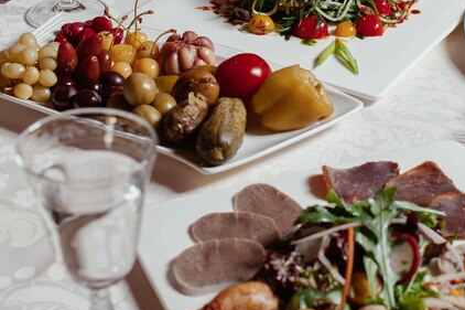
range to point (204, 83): 42.8 inches.
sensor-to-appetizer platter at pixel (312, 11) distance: 48.8 inches.
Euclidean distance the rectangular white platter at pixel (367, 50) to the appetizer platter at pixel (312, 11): 2.6 inches.
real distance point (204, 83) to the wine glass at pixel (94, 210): 10.2 inches.
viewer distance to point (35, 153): 34.2 inches.
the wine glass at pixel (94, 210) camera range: 33.1 inches.
